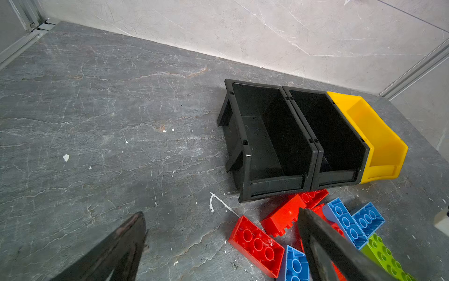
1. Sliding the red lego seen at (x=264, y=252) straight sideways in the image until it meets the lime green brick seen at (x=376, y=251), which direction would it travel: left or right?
right
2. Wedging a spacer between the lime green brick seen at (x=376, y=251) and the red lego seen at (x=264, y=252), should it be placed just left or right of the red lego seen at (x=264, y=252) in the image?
right
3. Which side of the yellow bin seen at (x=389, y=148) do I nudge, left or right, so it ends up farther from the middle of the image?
left
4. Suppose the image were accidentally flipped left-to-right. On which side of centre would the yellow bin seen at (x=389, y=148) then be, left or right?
left
